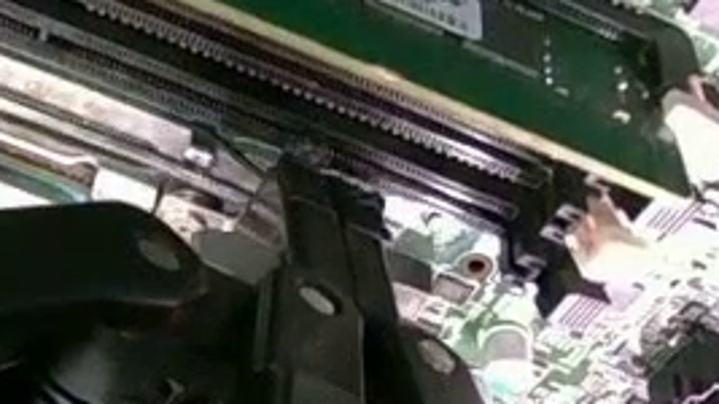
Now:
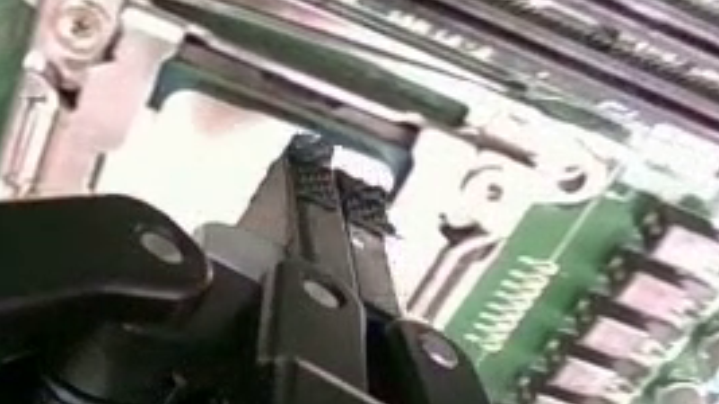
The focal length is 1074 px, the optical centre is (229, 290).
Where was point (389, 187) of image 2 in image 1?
hidden
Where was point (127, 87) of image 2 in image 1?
out of view
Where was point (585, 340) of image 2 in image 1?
hidden
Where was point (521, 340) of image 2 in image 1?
hidden
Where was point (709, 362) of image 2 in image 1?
hidden
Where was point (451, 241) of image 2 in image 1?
hidden
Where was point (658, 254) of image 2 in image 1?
hidden
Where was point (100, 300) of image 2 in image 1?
on the gripper
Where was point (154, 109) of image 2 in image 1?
out of view
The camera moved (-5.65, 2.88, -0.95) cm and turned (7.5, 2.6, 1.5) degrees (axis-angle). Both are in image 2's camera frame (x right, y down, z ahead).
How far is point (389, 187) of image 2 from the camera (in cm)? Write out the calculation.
In image 1: hidden, so can't triangulate
Depth by eye: about 17.7 cm
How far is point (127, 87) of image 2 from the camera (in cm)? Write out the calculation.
In image 1: out of view, so can't triangulate
Depth by eye: about 16.5 cm
